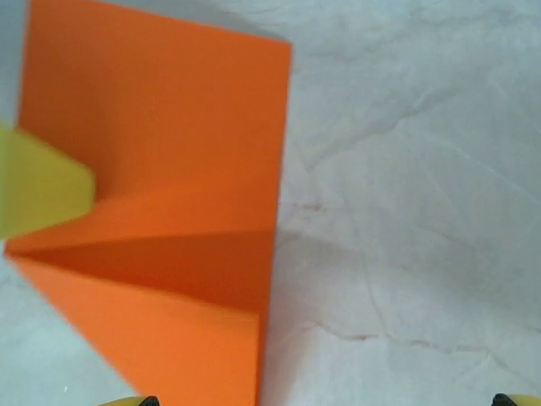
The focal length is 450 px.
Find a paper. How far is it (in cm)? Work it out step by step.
Location: (165, 203)
Edges: (29, 233), (274, 254)
Size in the image = sqrt((274 - 29)^2 + (254 - 233)^2) = 246 px
True size ≈ 9.0 cm
Depth = focal length * true size / size in the image = 450 * 9.0 / 246 = 16.5 cm
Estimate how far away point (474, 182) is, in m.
0.164
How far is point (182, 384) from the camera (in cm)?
16.9
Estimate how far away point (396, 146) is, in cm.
17.3
